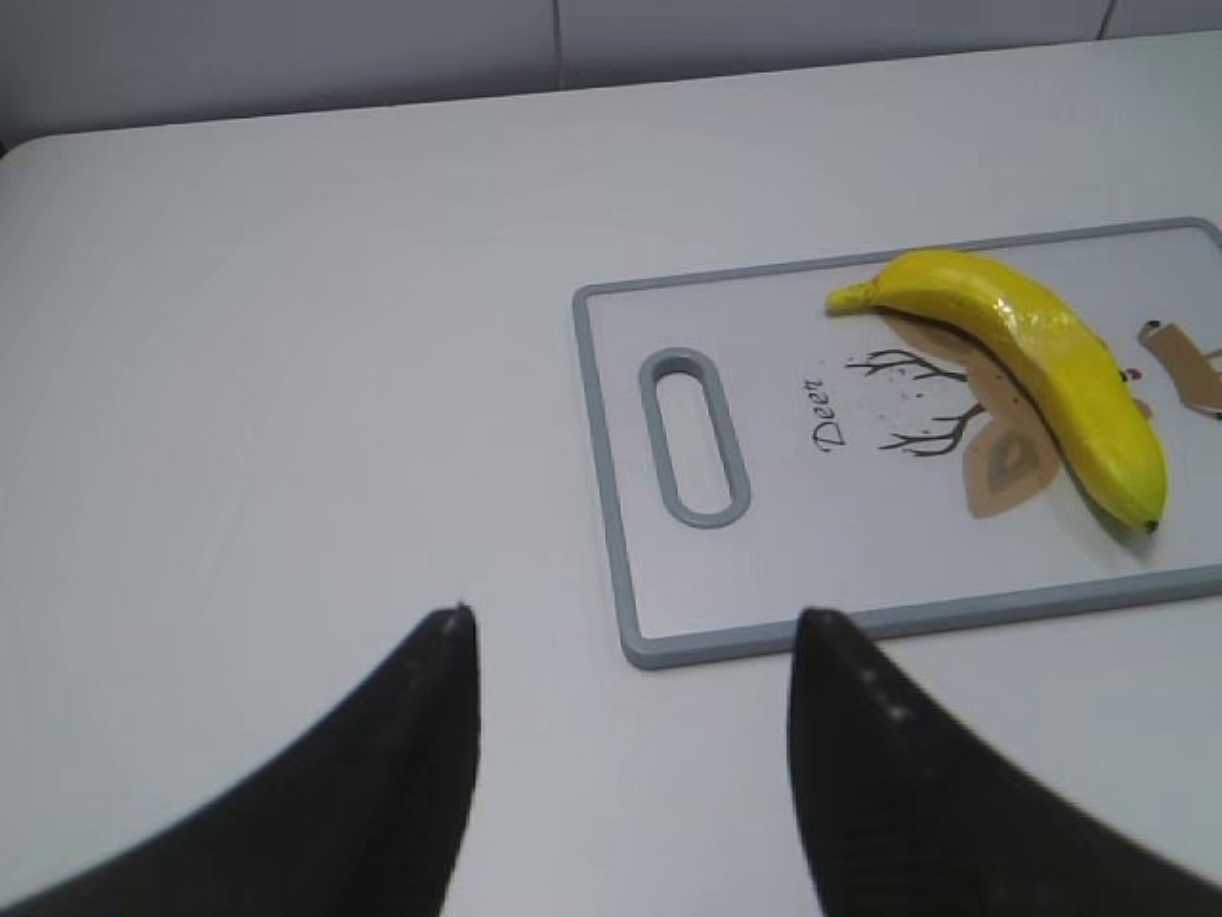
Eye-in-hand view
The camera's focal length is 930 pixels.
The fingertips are 23.1 cm off the work surface.
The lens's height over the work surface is 34.3 cm.
